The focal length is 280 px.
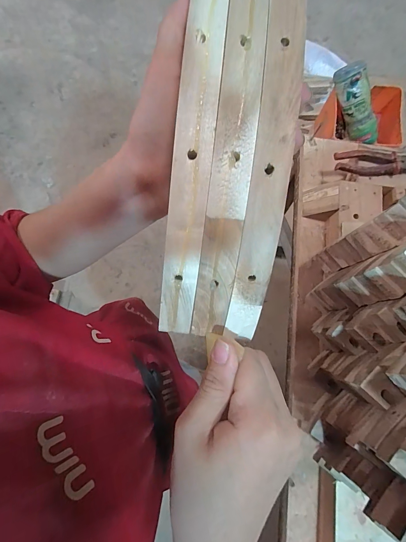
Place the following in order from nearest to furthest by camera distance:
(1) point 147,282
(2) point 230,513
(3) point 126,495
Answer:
1. (2) point 230,513
2. (3) point 126,495
3. (1) point 147,282

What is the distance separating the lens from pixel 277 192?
144 mm

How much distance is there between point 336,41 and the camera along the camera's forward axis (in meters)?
1.721

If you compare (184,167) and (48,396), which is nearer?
(184,167)

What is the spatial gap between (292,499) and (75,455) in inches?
15.41

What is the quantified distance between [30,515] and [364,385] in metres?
0.297

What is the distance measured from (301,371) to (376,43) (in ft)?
6.555

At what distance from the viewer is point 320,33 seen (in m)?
1.762

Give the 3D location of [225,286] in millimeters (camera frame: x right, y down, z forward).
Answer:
(12, 9, 159)

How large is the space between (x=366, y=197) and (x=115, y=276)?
3.642ft

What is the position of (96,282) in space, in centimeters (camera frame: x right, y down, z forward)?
(-51.1, 5.5, 136.2)

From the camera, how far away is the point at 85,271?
1.367 metres

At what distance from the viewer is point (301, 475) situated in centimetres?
45.7

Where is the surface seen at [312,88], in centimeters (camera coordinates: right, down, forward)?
(41.7, -69.5, 108.0)

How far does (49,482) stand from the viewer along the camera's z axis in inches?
7.34

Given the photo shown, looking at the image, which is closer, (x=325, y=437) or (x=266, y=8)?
(x=266, y=8)

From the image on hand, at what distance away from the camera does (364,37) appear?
5.440 feet

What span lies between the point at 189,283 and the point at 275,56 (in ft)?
0.401

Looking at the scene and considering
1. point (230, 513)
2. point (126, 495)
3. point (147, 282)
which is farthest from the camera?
point (147, 282)

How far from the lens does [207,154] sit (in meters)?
0.139

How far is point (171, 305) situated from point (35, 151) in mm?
1694

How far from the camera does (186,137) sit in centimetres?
13.7

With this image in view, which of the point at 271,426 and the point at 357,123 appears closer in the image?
the point at 271,426
